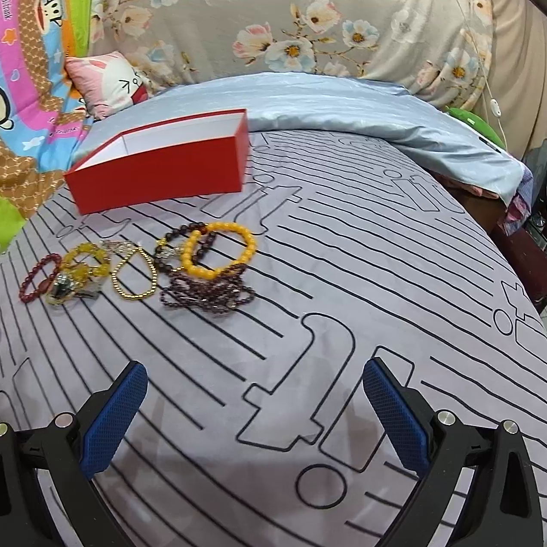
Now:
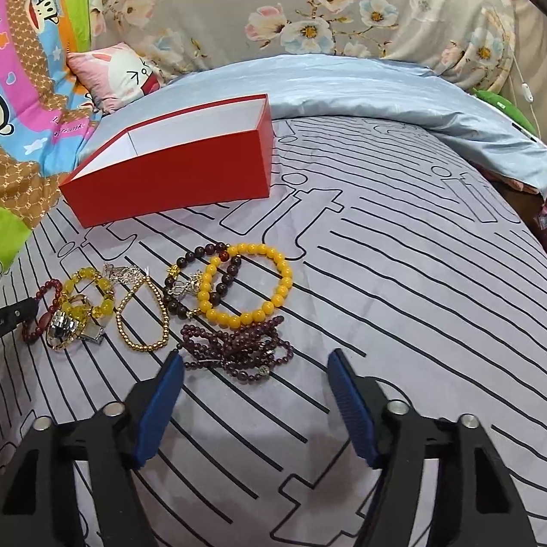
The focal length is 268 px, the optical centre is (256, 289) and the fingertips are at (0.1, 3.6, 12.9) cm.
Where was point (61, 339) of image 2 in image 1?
[60, 297]
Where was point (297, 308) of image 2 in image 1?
[259, 266]
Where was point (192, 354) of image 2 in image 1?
[175, 298]
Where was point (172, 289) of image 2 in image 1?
[161, 254]
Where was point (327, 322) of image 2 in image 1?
[282, 275]
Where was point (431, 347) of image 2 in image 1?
[370, 295]
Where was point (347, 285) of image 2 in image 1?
[300, 251]
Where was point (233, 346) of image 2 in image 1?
[207, 291]
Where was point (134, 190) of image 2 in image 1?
[129, 182]
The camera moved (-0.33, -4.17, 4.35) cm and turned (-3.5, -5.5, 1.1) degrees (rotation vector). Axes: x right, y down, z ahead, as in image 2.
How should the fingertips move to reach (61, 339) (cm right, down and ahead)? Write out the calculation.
Match in image 1: (60, 297)
Lens distortion: too large to triangulate
Estimated depth ≈ 16.7 cm
Right of the camera ≈ -15.3 cm
Down from the camera ≈ 3.9 cm
From the fingertips = (right, down, depth) - fingertips = (-15.3, 3.9, 16.7) - (0.1, 3.6, 12.9) = (-15.4, 0.3, 3.8) cm
Would the fingertips close on that exact spot? no
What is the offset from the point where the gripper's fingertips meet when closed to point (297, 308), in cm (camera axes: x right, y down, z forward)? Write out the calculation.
Match in image 1: (259, 266)
Lens distortion: small
Corrected for the turn = (259, 266) rotated by (3.5, 5.5, -1.1) degrees = (284, 249)
Shift in y = 249 - 308 = -59 px
Pixels from centre = 249 - 289 = -40 px
Depth = (focal length * move down - pixels from centre * move ahead) / shift = (268 * (-4.17) - (-40) * 4.35) / (-59) = (-1117.56 - (-174)) / (-59) = -943.56 / (-59) = 16.0 cm
Right of the camera = (x - centre x) * depth / focal length = (297 - 256) * 16.0 / 268 = 2.4 cm
Down from the camera = (y - centre y) * depth / focal length = (308 - 289) * 16.0 / 268 = 1.1 cm
From the fingertips = (right, down, depth) - fingertips = (2.4, 1.1, 16.0) - (0.1, 3.6, 12.9) = (2.3, -2.5, 3.1) cm
Would the fingertips close on that exact spot? no
